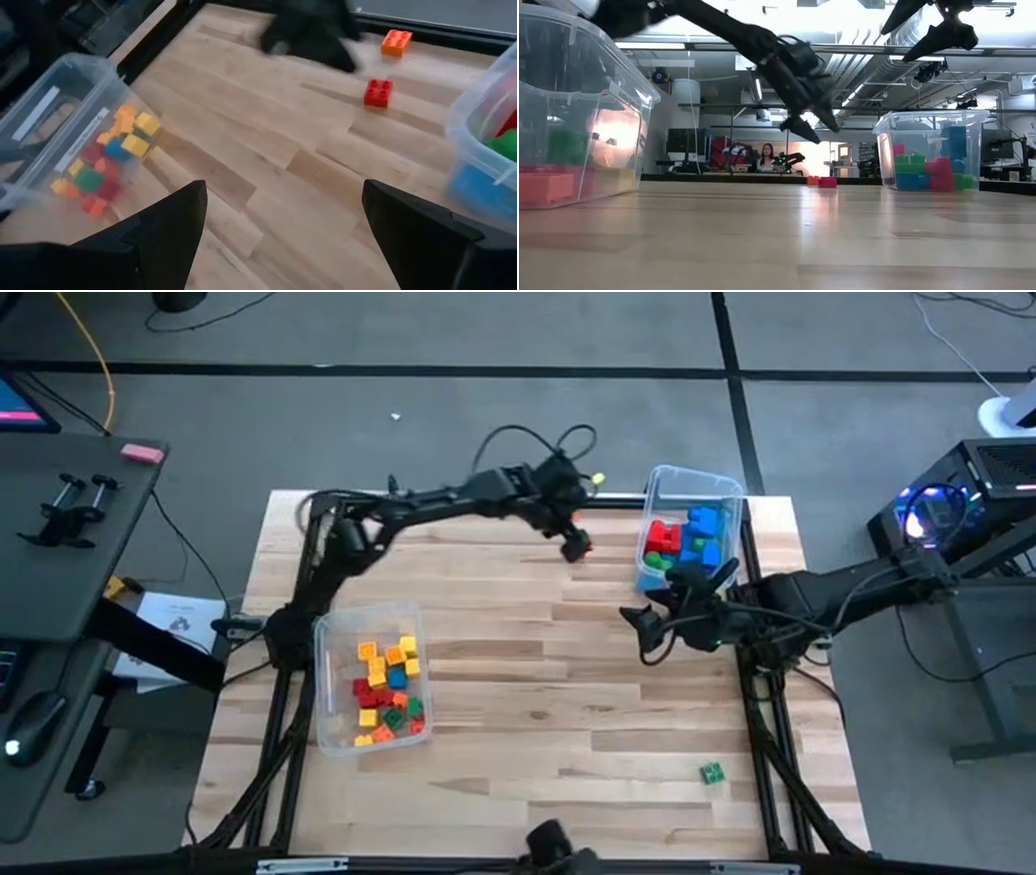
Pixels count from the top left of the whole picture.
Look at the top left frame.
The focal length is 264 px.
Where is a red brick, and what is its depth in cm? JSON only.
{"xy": [378, 93], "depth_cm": 35.9}
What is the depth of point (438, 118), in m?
0.331
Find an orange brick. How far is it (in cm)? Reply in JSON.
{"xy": [397, 42], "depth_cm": 38.3}
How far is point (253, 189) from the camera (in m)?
0.378
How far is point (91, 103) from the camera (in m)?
0.374
